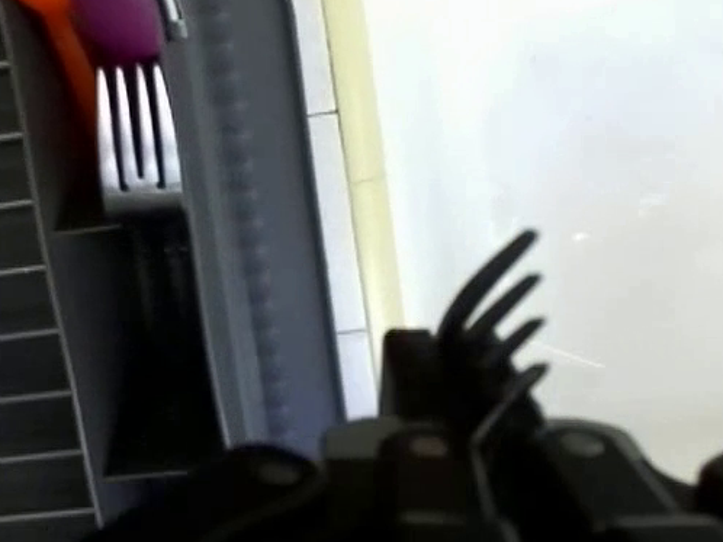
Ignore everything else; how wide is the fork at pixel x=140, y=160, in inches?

1.0 in

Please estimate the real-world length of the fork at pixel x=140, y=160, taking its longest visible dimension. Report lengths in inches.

1.9 in

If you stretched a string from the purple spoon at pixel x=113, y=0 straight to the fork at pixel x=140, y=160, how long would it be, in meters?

0.051 m

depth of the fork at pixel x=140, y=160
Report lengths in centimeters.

34.7 cm

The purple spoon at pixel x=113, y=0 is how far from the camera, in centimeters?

32.9 cm

